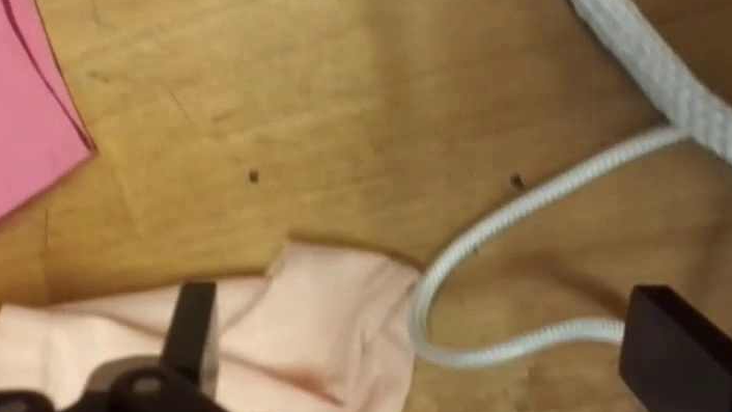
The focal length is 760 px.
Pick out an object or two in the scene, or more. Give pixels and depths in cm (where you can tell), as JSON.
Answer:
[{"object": "white rope", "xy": [635, 40]}, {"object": "peach cloth", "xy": [328, 326], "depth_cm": 27.6}]

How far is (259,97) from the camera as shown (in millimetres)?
272

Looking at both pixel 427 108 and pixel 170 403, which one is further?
pixel 427 108

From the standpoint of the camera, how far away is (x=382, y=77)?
26.5 cm

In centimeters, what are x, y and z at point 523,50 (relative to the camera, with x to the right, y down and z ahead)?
(5.1, -5.1, 25.6)

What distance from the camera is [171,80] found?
27.5cm

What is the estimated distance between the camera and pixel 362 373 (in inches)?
10.97

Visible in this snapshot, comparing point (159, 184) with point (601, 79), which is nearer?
point (601, 79)

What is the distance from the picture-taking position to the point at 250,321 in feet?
0.893

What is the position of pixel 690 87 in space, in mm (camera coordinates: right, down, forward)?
(100, -37, 250)

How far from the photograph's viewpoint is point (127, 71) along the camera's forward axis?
0.905 ft

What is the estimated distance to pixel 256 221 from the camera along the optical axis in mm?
286

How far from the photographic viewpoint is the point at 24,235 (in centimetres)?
30.1

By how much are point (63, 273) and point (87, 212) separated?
3.0 centimetres

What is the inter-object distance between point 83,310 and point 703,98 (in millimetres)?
225

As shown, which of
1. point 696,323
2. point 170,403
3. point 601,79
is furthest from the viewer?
point 601,79

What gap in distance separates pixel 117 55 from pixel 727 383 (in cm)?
22.4
